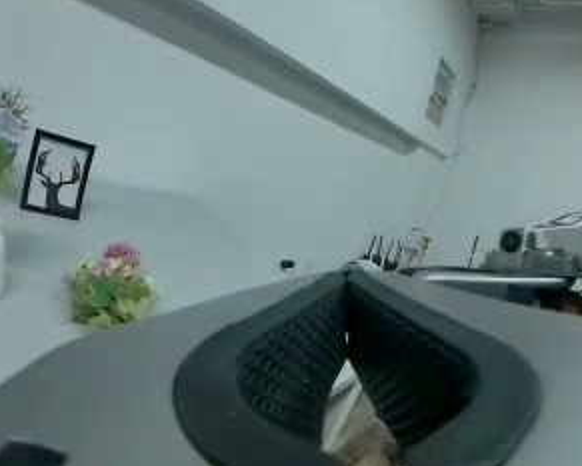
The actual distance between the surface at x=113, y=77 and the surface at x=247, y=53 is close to 0.56 meters.
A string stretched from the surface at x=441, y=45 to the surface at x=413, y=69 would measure 0.51 meters.
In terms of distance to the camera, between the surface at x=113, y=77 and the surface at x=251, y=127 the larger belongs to the surface at x=251, y=127.
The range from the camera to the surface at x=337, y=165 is 1.83 meters.
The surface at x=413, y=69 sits 1.73 meters from the camera.
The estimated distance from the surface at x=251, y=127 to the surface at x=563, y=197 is 2.58 meters.
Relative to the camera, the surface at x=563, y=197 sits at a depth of 1.97 meters.
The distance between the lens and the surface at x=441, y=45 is 1.86 meters.
